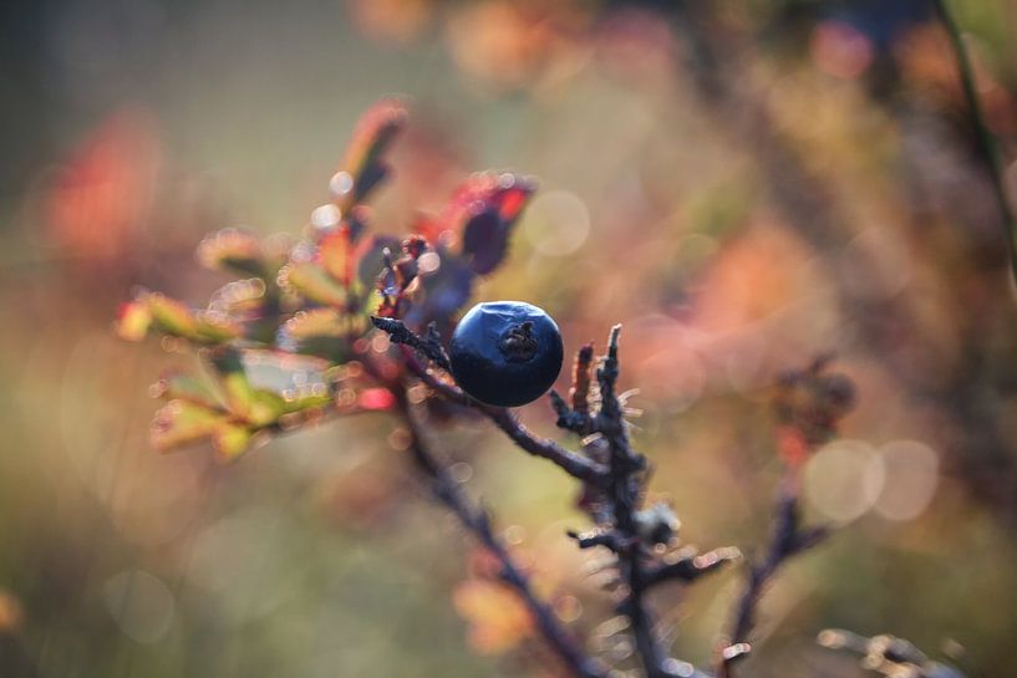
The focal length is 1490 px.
[request] Find the depth of the thorny stem at x=626, y=514.
[reply] About 11 cm
[request] Which object lies further away from the lens, the blueberry at x=506, y=352 or the green leaf at x=183, y=424?
[reply] The green leaf
[request] Depth estimate for the surface at x=311, y=275, please.
[reply] About 13 cm
[request] How far is the surface at x=245, y=310 from me, looking through this camera?
[reply] About 14 cm
